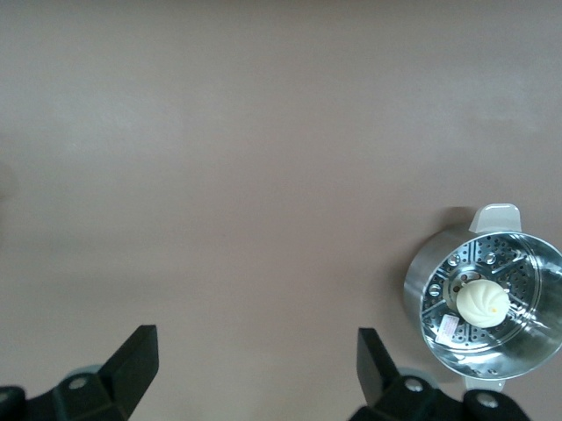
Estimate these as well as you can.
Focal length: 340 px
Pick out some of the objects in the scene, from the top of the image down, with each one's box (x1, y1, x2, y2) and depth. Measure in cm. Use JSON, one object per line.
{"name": "metal strainer pot", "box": [405, 204, 562, 389], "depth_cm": 56.9}
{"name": "white swirl ball", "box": [457, 280, 510, 328], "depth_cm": 54.2}

